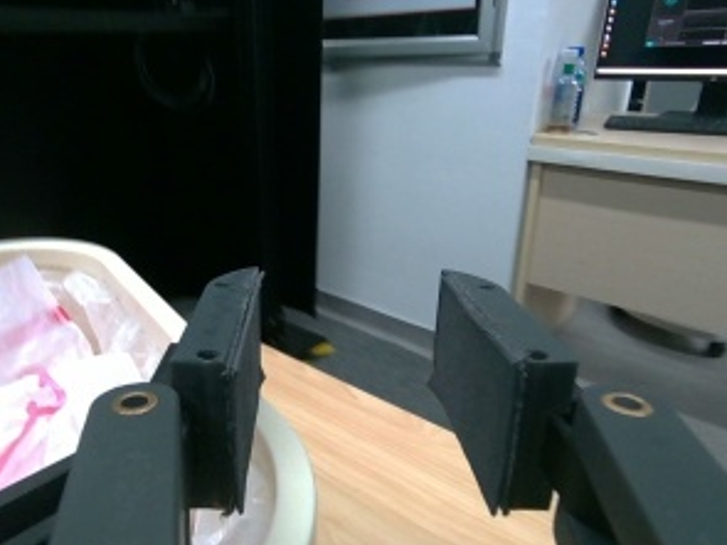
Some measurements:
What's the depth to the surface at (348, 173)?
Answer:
About 1.766 m
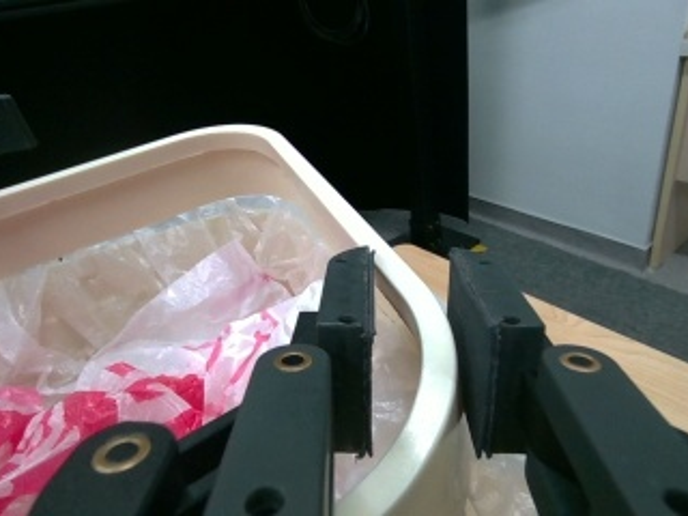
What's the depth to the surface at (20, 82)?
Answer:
About 1.052 m
